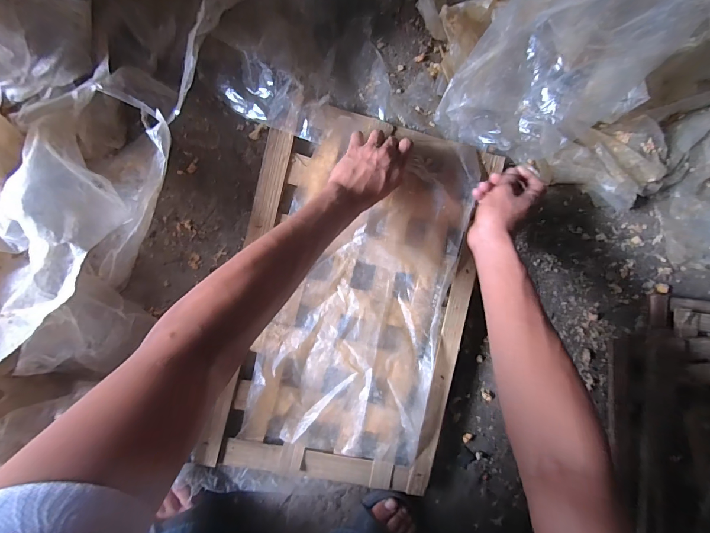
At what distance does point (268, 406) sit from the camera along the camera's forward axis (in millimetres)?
484

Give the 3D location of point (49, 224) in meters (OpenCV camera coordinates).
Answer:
(-0.298, -0.041, 0.323)

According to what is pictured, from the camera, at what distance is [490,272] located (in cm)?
39.0

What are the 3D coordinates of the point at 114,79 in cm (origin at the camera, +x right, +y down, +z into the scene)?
(-29.1, -22.6, 40.0)

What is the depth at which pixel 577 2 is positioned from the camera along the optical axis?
0.428 m

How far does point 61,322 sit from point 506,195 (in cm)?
54.1

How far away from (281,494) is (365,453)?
0.462ft

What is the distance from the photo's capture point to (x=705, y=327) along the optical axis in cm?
50.3

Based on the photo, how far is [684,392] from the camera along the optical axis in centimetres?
47.4

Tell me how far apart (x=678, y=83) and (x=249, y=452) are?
2.902 feet

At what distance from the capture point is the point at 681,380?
1.564ft

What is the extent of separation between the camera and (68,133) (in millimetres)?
403

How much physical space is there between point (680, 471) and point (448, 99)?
0.618m

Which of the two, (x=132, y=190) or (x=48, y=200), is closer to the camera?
(x=48, y=200)

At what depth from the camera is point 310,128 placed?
453 mm

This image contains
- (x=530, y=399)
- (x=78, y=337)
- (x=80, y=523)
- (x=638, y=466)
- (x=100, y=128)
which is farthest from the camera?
(x=638, y=466)

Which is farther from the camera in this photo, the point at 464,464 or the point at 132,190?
the point at 464,464

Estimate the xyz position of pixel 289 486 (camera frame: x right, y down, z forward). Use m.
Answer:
(-0.100, 0.336, 0.506)

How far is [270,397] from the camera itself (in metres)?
0.484

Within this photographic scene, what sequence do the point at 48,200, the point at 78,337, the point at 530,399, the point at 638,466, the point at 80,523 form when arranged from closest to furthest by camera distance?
1. the point at 80,523
2. the point at 530,399
3. the point at 48,200
4. the point at 78,337
5. the point at 638,466

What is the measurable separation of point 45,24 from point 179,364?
38.7 centimetres

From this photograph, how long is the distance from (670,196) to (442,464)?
1.929 ft
